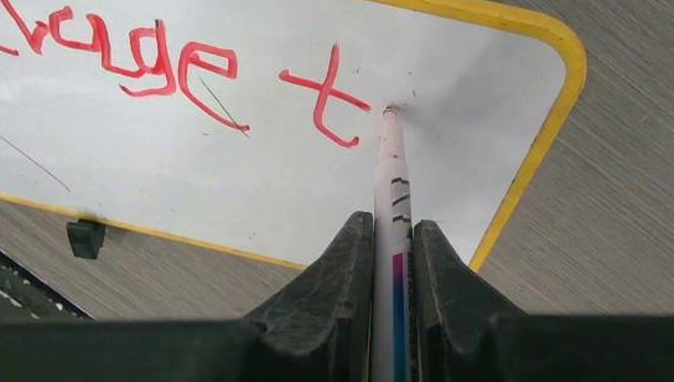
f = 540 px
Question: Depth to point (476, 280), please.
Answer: Approximately 9.5 centimetres.

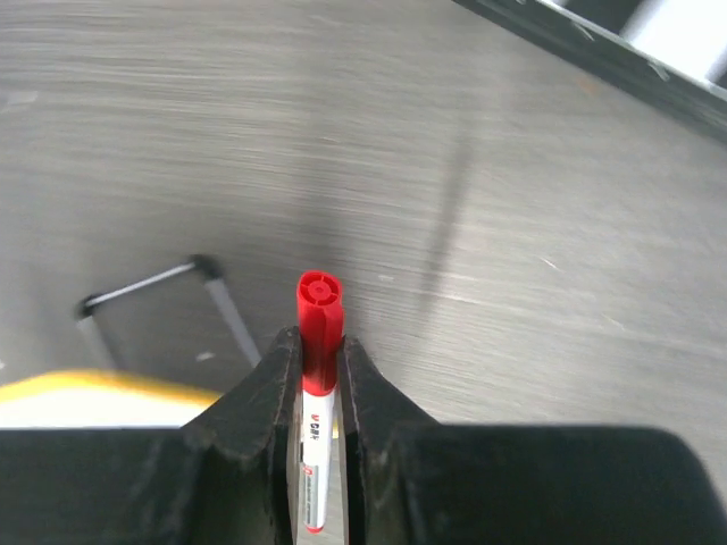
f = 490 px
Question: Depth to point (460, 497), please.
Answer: Approximately 3.2 centimetres.

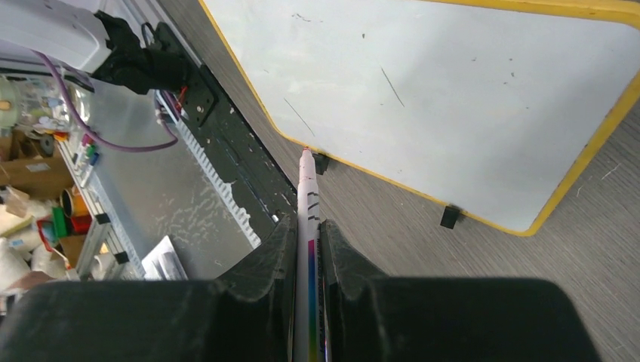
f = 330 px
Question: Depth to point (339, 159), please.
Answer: Approximately 37.6 centimetres.

